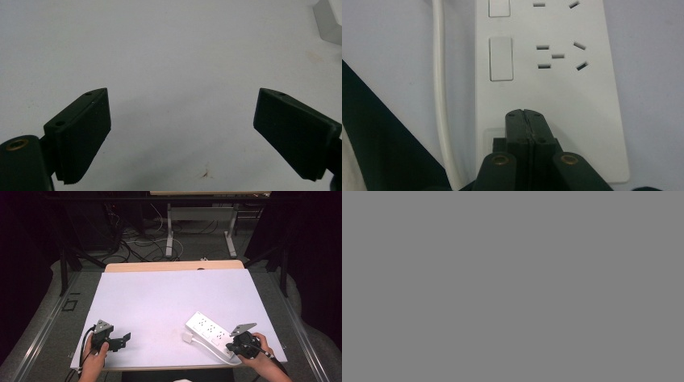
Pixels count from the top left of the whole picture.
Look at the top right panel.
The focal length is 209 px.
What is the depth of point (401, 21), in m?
0.164
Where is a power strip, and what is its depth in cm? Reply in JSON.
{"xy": [551, 95], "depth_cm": 12.4}
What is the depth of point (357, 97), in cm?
15.1
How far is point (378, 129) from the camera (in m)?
0.146
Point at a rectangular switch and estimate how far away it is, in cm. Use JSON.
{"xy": [501, 59], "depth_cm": 12.9}
